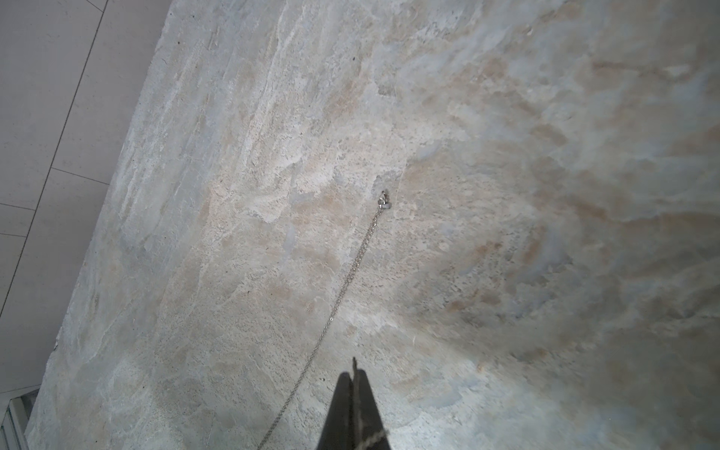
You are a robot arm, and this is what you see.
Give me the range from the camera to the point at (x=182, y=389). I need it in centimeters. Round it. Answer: Depth: 23 cm.
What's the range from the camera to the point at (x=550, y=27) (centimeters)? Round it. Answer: 14 cm, roughly.
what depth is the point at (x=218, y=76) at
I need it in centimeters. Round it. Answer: The point at (x=218, y=76) sits about 28 cm away.
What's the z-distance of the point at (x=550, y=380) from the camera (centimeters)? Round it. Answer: Roughly 12 cm from the viewpoint.
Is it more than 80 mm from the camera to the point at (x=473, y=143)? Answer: yes
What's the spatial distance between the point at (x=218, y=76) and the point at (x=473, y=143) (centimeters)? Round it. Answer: I get 28 cm.
